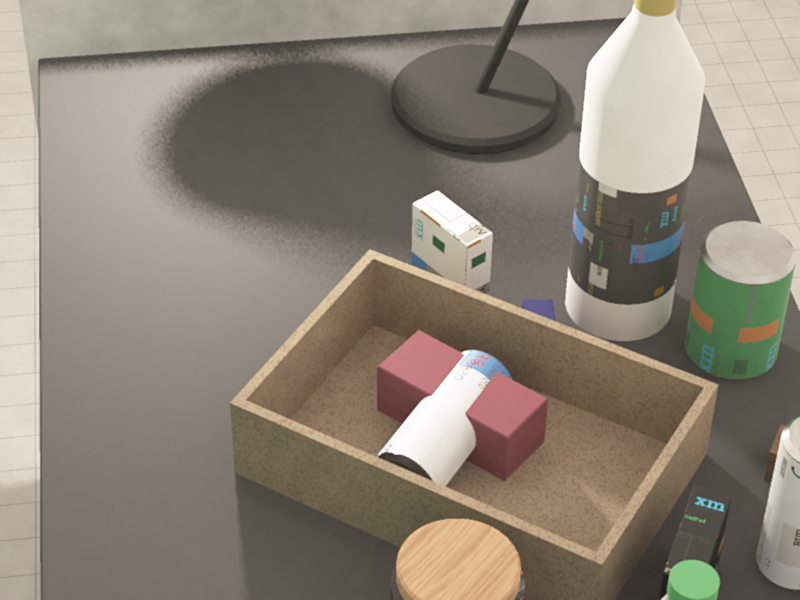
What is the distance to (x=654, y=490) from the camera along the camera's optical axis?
53.30 inches

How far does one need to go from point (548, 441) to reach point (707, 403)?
0.438ft

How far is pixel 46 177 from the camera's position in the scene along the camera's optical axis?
5.614ft

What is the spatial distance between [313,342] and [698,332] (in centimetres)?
30.6

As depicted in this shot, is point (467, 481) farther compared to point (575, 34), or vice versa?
point (575, 34)

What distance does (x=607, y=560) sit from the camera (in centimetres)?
130.1

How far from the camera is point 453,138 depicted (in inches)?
68.29

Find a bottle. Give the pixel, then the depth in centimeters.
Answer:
[634,175], 144.9 centimeters

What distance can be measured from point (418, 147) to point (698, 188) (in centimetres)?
25.5

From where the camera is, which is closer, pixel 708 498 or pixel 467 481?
pixel 708 498

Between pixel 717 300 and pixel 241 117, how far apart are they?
1.713 feet

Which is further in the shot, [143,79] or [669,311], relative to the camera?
[143,79]

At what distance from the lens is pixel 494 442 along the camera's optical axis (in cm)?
142.3

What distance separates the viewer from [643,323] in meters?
1.554

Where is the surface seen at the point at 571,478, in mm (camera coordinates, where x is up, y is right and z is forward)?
(-135, 129, 1446)

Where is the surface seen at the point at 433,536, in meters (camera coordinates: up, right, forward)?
(-0.156, 0.022, 1.266)

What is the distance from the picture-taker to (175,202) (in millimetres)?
1687

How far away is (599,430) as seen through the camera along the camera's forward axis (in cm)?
148.4
